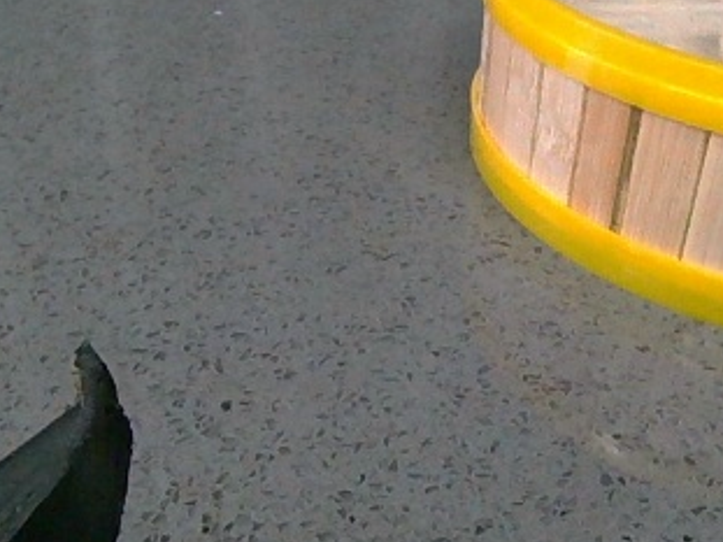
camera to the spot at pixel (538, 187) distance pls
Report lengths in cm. 26.1
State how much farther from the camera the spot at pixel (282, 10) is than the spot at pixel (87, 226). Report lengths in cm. 15.8
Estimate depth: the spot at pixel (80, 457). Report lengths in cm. 8.8
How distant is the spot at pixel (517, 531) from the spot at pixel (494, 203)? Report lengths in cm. 12.6
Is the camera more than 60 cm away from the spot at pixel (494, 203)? no
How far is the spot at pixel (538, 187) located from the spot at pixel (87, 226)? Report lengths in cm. 13.0
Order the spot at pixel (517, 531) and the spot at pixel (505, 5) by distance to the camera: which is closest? spot at pixel (517, 531)
